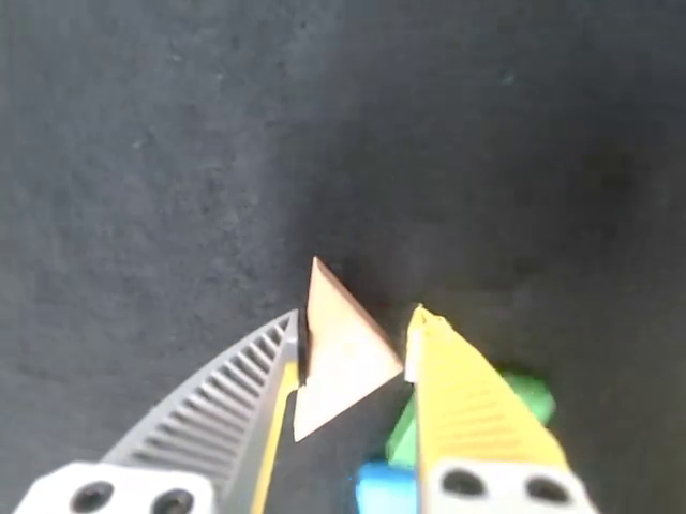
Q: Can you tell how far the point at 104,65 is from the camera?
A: 3 in
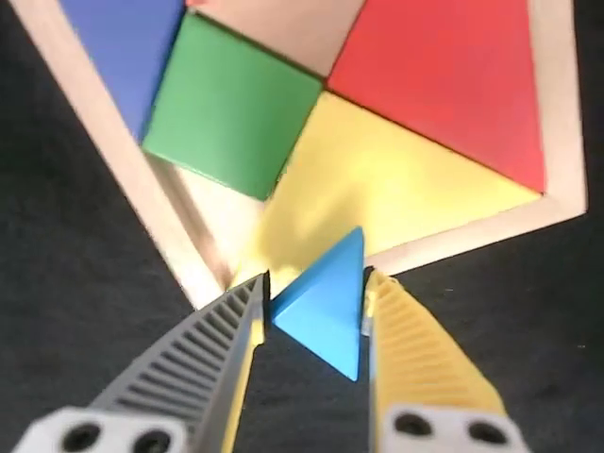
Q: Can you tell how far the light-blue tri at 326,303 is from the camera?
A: 5 in
